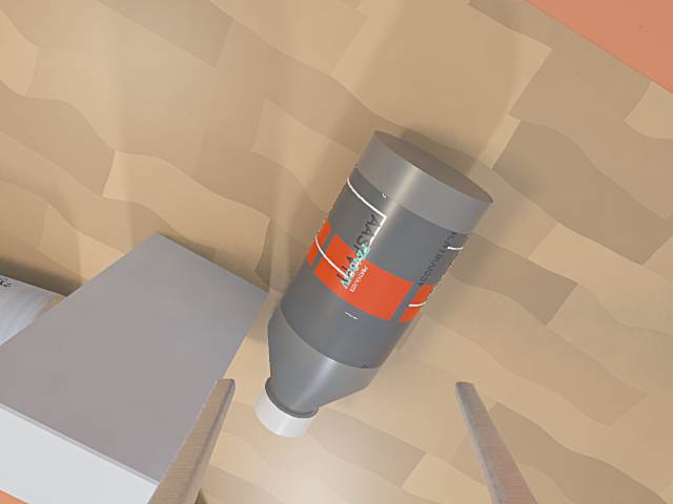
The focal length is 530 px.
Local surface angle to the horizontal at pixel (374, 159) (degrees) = 57 deg
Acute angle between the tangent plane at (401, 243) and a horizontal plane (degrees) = 1 deg
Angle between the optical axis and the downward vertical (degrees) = 21 deg
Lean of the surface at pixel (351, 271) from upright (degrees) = 69 deg
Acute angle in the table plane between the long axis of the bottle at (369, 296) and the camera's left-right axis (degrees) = 62 deg
